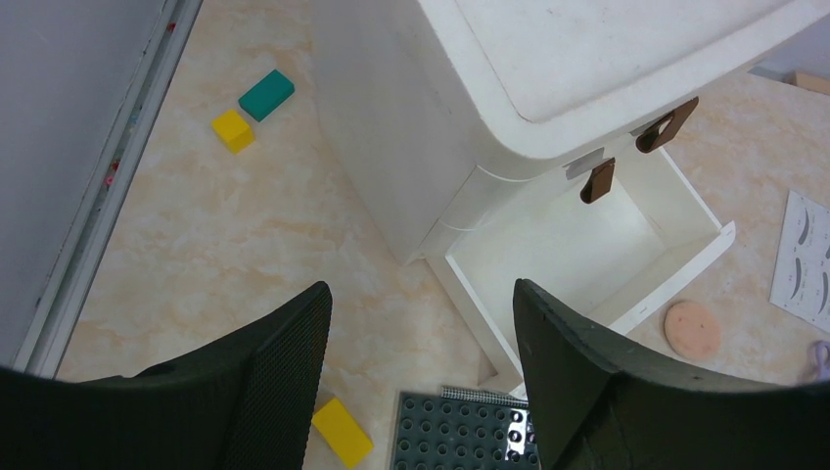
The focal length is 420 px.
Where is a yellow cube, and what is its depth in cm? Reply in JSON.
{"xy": [232, 127], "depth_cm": 37.9}
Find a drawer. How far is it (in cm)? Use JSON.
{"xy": [612, 252], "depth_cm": 43.3}
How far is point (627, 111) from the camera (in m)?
0.175
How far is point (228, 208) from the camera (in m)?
0.381
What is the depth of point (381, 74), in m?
0.230
